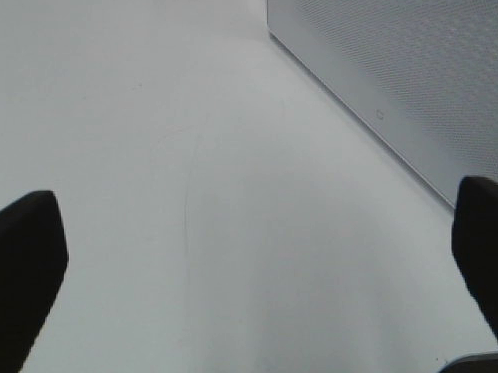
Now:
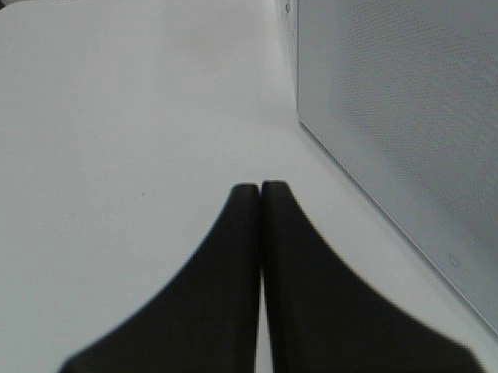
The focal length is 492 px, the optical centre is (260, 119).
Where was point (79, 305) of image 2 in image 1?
[90, 158]
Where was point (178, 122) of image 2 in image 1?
[168, 36]
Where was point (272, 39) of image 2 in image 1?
out of view
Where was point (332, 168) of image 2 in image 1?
[293, 68]
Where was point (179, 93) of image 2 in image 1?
[168, 15]
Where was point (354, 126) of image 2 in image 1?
[309, 25]
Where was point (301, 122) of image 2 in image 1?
[270, 32]
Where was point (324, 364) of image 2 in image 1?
on the gripper
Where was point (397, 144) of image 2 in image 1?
[339, 30]
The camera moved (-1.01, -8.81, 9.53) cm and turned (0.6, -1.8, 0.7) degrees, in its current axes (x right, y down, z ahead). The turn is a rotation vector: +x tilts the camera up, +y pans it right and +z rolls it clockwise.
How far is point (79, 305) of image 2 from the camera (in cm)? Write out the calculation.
Match in image 1: (90, 158)
Lens distortion: small
Corrected for the turn = (90, 158) rotated by (-0.6, 1.8, -0.7) degrees = (107, 165)
Parallax in y = 165 - 305 = -140 px
Pixels from centre = 165 - 119 = 46 px
Depth = (focal length × move down - pixels from centre × move ahead) / parallax = (492 × (-8.81) - 46 × 9.53) / (-140) = (-4334.52 - 438.38) / (-140) = -4772.9 / (-140) = 34.1 cm
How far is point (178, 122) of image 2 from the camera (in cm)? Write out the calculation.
Match in image 1: (168, 36)
Lens distortion: small
Corrected for the turn = (168, 36) rotated by (-0.6, 1.8, -0.7) degrees = (183, 43)
Parallax in y = 43 - 122 = -79 px
Pixels from centre = 43 - 119 = -76 px
Depth = (focal length × move down - pixels from centre × move ahead) / parallax = (492 × (-8.81) - (-76) × 9.53) / (-79) = (-4334.52 - (-724.28)) / (-79) = -3610.24 / (-79) = 45.7 cm
